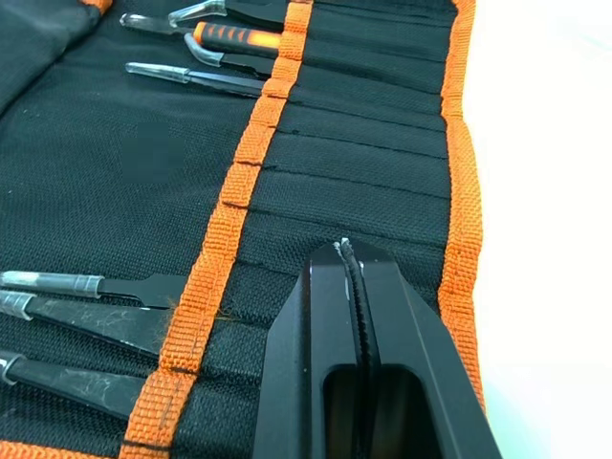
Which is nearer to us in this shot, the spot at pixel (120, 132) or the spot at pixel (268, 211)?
The spot at pixel (268, 211).

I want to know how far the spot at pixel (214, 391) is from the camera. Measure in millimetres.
Around 82 mm.

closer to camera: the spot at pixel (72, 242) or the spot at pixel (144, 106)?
The spot at pixel (72, 242).

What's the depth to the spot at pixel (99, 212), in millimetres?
Around 114 mm.

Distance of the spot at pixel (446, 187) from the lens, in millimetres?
Around 118 mm.

